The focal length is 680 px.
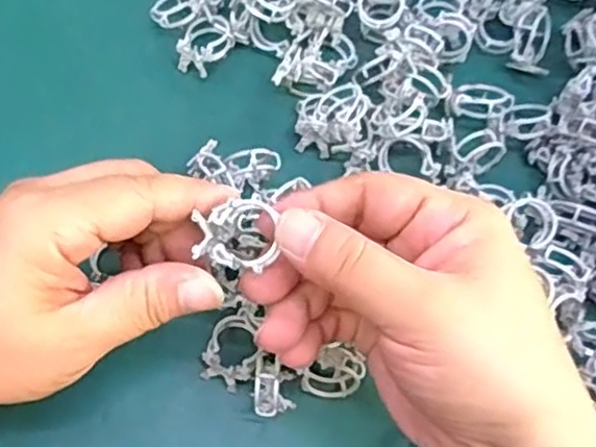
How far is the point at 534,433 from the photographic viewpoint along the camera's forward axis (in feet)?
0.706

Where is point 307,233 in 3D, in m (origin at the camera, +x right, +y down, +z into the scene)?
(0.002, 0.003, 0.224)

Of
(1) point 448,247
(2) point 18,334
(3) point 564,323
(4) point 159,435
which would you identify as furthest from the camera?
(3) point 564,323

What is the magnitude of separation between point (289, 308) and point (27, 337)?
91 mm

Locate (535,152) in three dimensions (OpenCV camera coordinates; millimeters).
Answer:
(115, -35, 361)

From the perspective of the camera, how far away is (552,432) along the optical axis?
0.217 meters

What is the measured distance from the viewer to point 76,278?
0.729 ft

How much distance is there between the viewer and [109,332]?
22.0 centimetres

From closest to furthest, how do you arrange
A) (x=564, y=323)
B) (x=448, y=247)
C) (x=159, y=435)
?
1. (x=448, y=247)
2. (x=159, y=435)
3. (x=564, y=323)

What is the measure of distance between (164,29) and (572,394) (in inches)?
10.14

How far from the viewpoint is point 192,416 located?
0.957ft

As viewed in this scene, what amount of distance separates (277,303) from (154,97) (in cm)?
15.8

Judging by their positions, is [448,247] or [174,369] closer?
[448,247]

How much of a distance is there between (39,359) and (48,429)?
82mm

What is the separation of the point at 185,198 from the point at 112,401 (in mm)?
110

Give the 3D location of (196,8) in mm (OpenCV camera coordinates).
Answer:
(-54, -112, 350)

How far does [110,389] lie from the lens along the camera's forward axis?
28.9 cm

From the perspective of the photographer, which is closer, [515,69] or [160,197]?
[160,197]

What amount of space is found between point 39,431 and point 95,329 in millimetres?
92

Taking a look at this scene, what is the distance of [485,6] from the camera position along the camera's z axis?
15.24 inches

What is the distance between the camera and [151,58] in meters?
0.356

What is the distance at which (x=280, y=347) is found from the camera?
0.794 feet

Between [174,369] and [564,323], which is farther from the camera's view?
[564,323]
